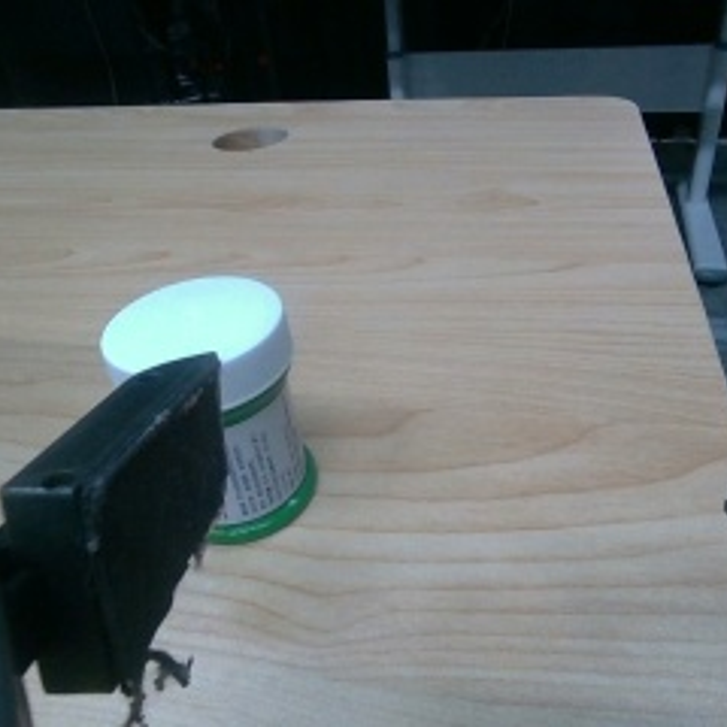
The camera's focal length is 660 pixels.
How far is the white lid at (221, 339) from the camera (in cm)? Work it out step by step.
Actual size ≈ 4.2 cm
Edges: (116, 316), (290, 355)
Size in pixels = √((290 − 116)² + (355 − 316)²) = 178 px
Distance = focal length × actual size ÷ size in pixels = 660 × 4.2 ÷ 178 = 15.6 cm
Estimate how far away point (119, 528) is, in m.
0.065
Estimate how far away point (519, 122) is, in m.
0.424
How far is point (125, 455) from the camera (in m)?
0.067
